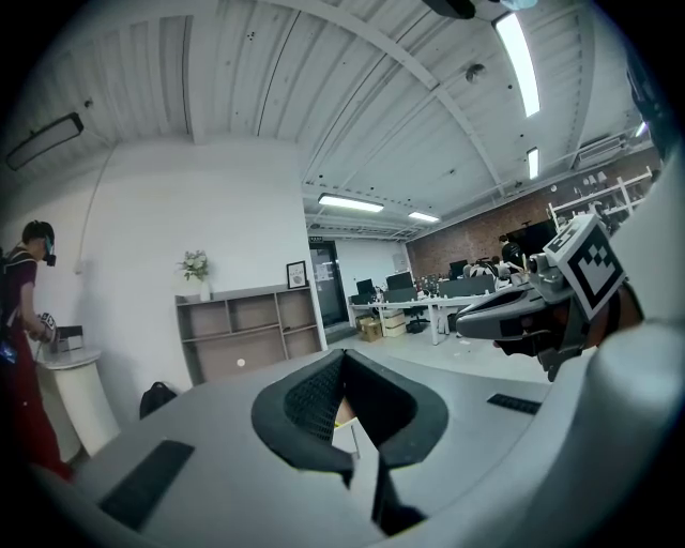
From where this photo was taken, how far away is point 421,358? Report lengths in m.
2.01 m.
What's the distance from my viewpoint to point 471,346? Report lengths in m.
1.83 m.
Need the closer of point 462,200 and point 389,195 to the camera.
Point 389,195.
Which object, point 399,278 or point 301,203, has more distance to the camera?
Point 399,278.
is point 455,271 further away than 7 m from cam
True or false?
False.
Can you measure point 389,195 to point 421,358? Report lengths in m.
2.92 m.
